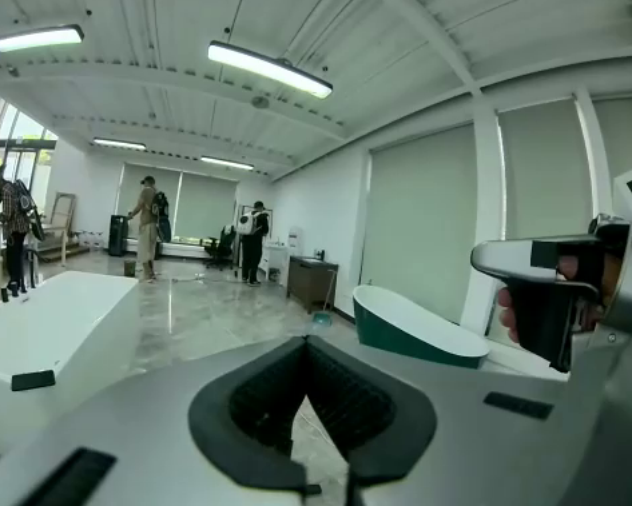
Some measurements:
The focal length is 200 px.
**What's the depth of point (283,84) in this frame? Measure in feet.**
6.4 feet

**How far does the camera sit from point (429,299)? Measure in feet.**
7.0 feet

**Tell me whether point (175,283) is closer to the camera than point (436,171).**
no

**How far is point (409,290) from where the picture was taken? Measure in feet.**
7.8 feet

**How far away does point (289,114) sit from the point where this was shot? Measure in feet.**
7.8 feet

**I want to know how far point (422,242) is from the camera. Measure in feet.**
7.4 feet

